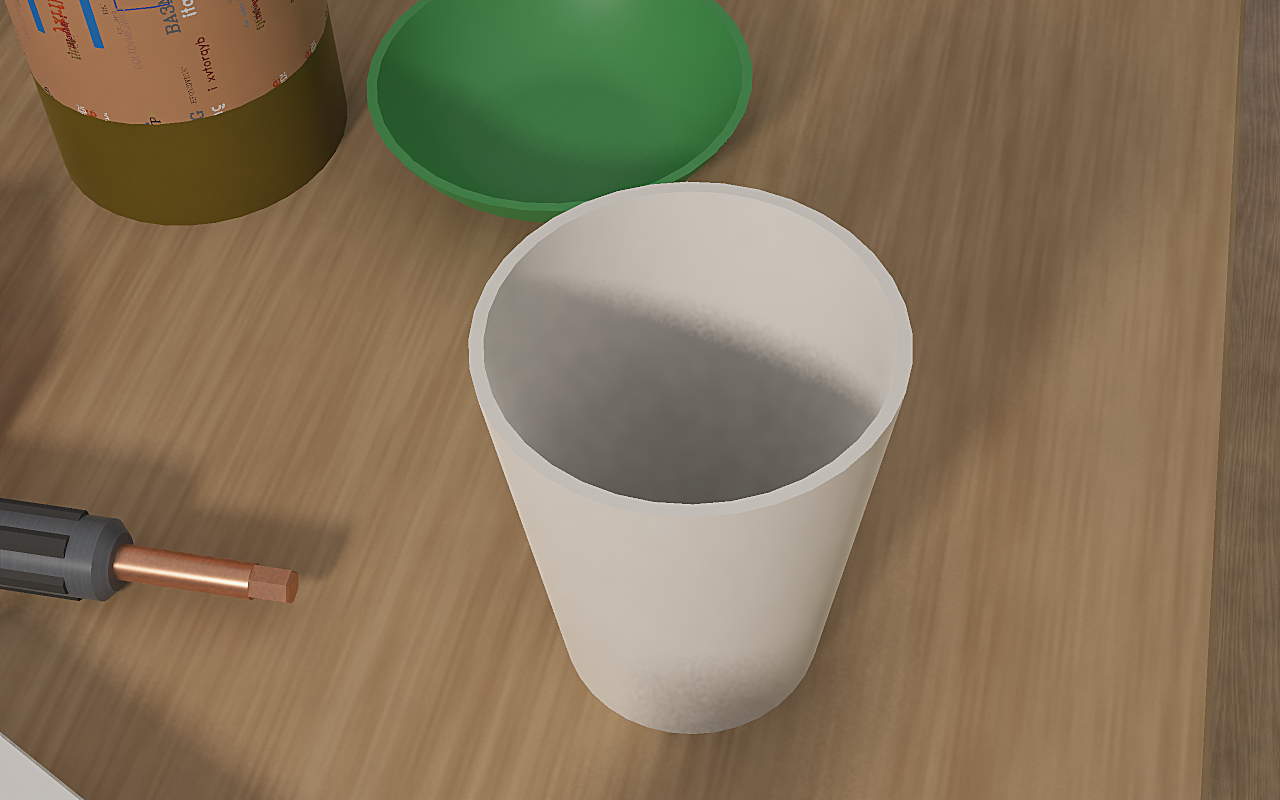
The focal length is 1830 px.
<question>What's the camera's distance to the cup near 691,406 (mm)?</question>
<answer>roughly 438 mm</answer>
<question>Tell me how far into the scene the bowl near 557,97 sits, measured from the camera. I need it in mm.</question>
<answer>roughly 567 mm</answer>
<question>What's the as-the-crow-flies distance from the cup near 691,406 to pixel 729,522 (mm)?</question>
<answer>roughly 98 mm</answer>
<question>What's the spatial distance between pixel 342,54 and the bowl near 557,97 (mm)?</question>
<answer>roughly 75 mm</answer>
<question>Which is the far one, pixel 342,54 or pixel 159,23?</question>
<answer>pixel 342,54</answer>
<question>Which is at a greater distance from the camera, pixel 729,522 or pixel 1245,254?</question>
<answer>pixel 1245,254</answer>
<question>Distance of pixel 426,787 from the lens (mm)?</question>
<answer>roughly 423 mm</answer>
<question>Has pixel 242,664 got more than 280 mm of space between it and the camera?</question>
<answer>yes</answer>
